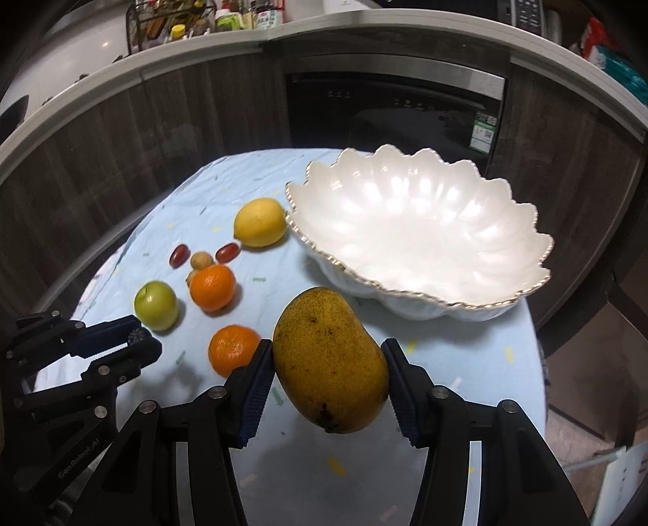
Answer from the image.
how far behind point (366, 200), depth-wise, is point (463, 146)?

94 mm

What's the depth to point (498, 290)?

194 mm

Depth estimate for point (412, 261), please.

249 mm

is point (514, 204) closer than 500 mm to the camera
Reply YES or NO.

YES

